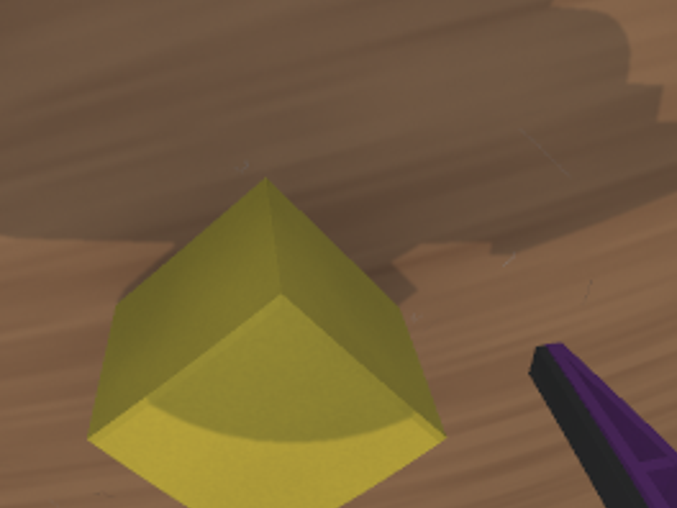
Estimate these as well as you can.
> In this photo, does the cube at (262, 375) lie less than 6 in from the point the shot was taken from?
yes
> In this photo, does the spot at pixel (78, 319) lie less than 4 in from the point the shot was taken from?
no
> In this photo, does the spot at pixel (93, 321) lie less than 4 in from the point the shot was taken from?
no
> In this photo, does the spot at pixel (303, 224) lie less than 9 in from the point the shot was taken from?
yes
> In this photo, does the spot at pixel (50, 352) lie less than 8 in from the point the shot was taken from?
yes
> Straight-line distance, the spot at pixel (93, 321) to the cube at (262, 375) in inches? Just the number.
2.0
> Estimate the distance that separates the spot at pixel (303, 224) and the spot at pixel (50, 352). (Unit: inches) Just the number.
2.3
